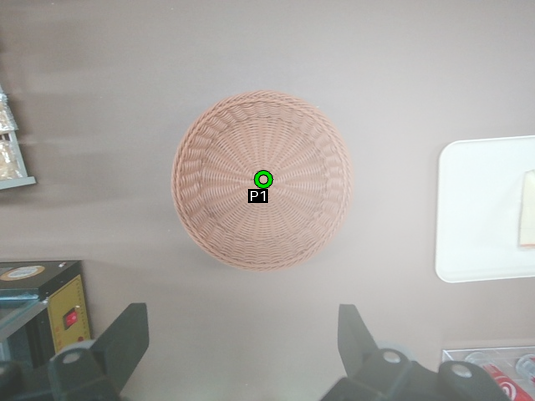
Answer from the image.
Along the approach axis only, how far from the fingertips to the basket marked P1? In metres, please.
0.413 m.
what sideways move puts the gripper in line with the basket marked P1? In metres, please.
0.004 m to the right.
